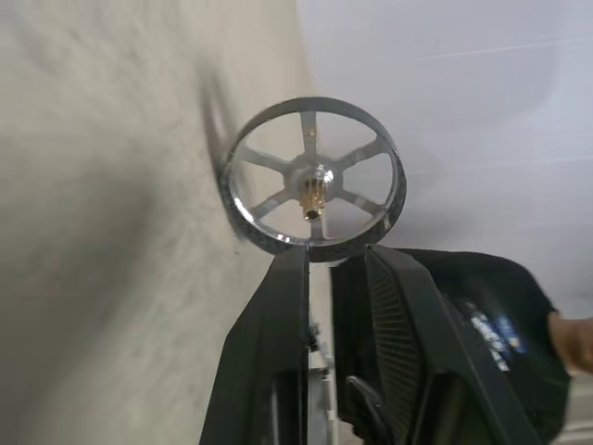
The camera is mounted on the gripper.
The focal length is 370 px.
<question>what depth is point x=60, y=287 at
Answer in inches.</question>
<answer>2.9 inches</answer>
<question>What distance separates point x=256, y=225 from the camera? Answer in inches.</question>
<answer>6.8 inches</answer>
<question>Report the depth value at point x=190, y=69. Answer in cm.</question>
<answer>14.6 centimeters</answer>
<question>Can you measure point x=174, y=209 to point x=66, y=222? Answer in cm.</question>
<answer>4.2 centimeters</answer>
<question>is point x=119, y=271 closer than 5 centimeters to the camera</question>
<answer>No</answer>
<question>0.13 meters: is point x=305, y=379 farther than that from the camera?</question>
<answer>No</answer>
